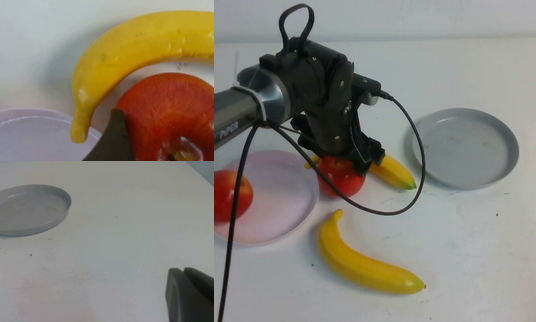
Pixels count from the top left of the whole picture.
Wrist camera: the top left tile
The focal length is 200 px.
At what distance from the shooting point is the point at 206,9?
160 mm

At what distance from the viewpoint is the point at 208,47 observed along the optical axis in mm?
125

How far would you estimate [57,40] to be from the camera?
178 millimetres

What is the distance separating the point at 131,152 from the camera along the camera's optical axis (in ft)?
0.226

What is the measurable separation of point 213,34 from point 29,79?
0.491 feet

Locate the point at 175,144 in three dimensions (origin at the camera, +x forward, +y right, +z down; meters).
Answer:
(0.104, 0.036, 0.031)

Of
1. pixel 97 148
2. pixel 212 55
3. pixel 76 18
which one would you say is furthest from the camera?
pixel 76 18

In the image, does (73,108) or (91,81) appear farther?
(73,108)

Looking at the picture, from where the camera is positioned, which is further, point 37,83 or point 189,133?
point 37,83

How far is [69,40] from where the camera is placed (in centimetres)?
17.7

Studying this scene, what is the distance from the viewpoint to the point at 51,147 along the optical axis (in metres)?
0.191

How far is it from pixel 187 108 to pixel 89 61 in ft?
0.223

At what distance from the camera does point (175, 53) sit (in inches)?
5.05

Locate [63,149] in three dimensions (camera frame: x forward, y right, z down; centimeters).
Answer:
(19.0, -4.0, 6.2)

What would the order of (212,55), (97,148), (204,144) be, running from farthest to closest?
(212,55) → (204,144) → (97,148)

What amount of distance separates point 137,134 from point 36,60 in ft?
0.395

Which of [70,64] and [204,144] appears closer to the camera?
[204,144]

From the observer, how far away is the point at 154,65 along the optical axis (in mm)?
169

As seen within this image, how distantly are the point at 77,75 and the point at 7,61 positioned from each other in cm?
8.2

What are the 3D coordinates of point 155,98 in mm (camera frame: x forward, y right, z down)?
(106, 26, 8)

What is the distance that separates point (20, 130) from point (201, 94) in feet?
0.520

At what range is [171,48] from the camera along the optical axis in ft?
0.418
